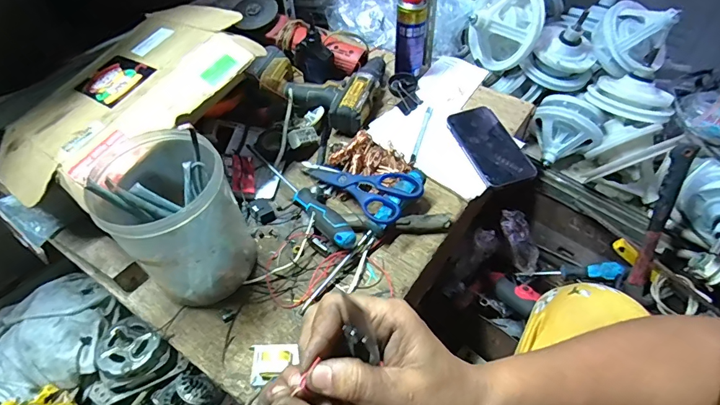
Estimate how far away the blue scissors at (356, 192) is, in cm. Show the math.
Edge pixels: (304, 173), (424, 186)
Actual span across the view ~ 17.1 cm
Apparent span = sqrt((424 - 304)**2 + (186 - 173)**2) = 121 px
Focal length ~ 420 px
Depth = focal length * actual span / apparent span = 420 * 17.1 / 121 = 59.4 cm
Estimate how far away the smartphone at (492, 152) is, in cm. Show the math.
Edge pixels: (462, 111), (516, 182)
Actual span across the view ~ 14.1 cm
Apparent span = sqrt((516 - 462)**2 + (182 - 111)**2) = 89 px
Depth = focal length * actual span / apparent span = 420 * 14.1 / 89 = 66.5 cm
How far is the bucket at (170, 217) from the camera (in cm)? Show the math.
Edge pixels: (116, 146), (247, 277)
Actual span across the view ~ 21.7 cm
Apparent span = sqrt((247 - 116)**2 + (277 - 146)**2) = 185 px
Depth = focal length * actual span / apparent span = 420 * 21.7 / 185 = 49.3 cm
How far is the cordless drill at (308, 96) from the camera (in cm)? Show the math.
Edge pixels: (252, 61), (367, 118)
Actual span across the view ~ 22.6 cm
Apparent span = sqrt((367 - 252)**2 + (118 - 61)**2) = 128 px
Depth = focal length * actual span / apparent span = 420 * 22.6 / 128 = 74.2 cm
